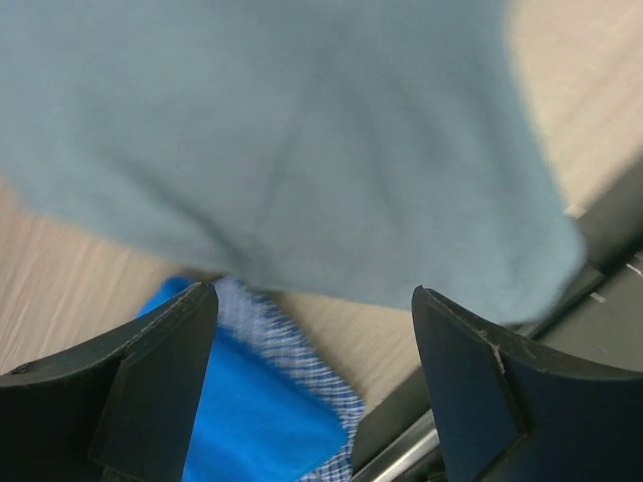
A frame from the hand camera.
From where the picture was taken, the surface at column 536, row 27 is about 177 mm away.
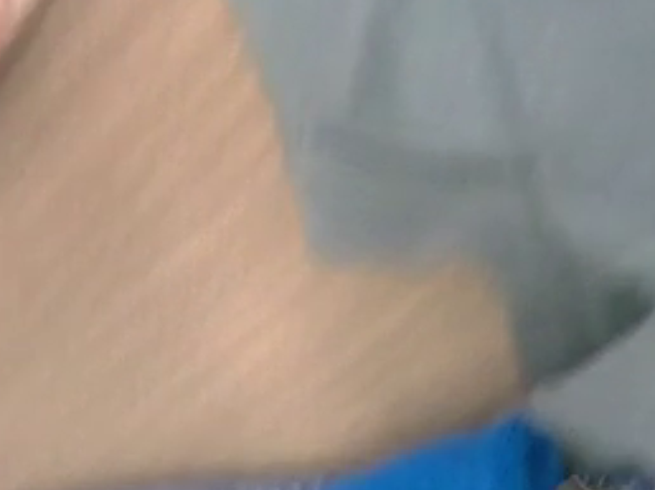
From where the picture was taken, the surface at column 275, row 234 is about 331 mm away.
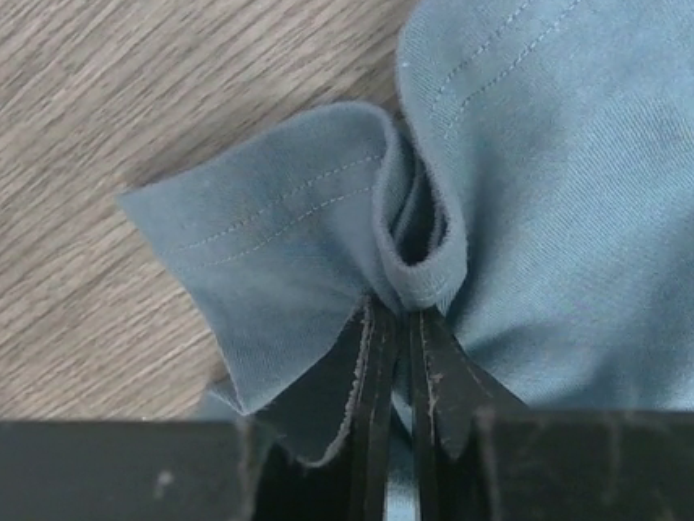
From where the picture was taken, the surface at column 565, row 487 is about 32 mm away.
